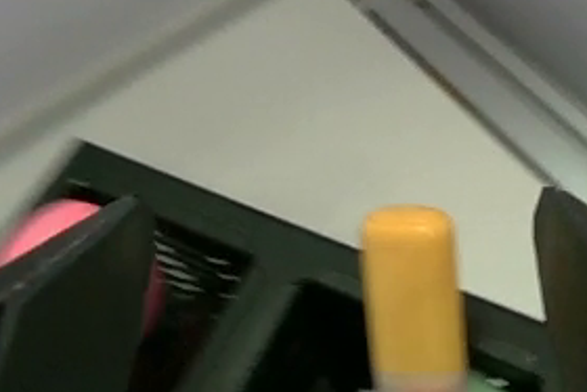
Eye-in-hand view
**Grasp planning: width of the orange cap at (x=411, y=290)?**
2.2 cm

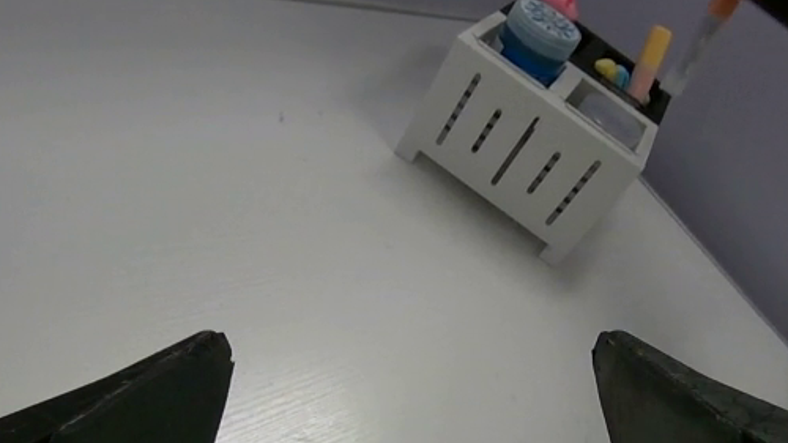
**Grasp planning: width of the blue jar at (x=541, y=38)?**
5.9 cm

